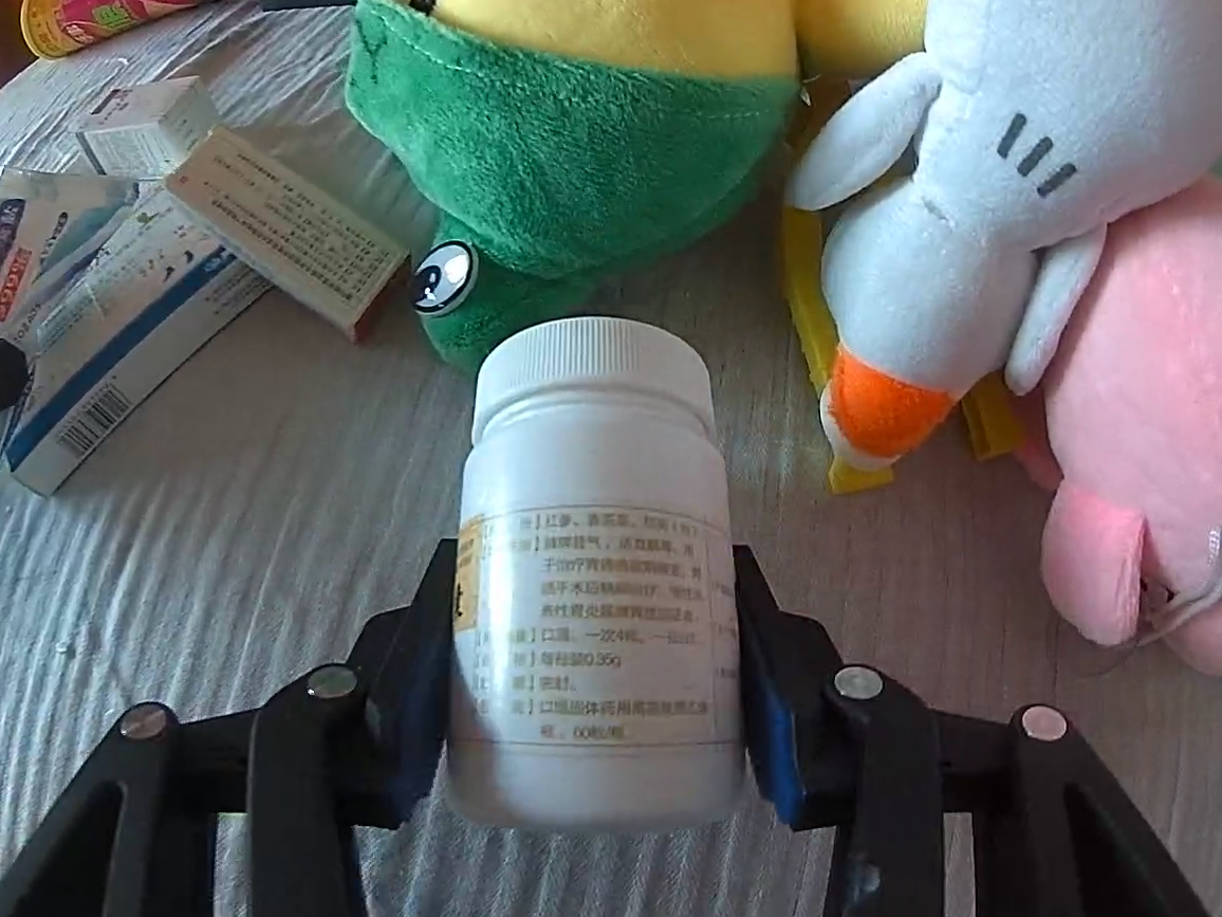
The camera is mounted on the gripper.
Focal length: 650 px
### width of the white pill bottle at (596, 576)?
approximately 1.6 inches

